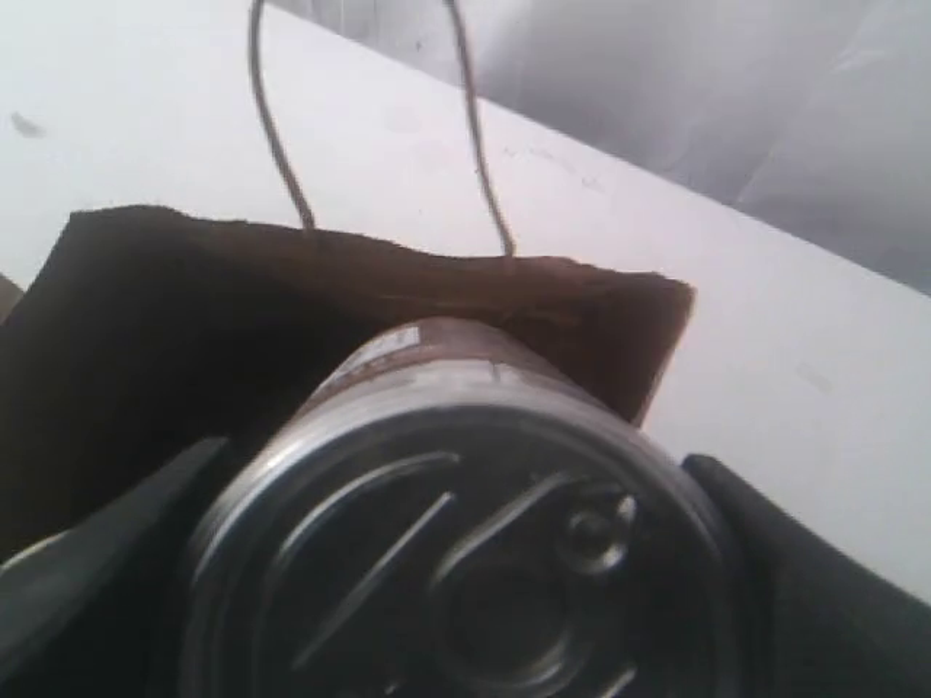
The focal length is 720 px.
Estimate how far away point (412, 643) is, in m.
0.086
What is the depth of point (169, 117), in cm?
59.1
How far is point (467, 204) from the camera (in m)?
0.572
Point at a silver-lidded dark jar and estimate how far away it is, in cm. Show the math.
Pixel: (466, 567)
Opposite edges: (210, 510), (714, 510)
Size in pixels = 714 - 210 = 504 px
Real size ≈ 6.4 cm
Distance from the camera = focal length × real size / size in pixels = 720 × 6.4 / 504 = 9.1 cm
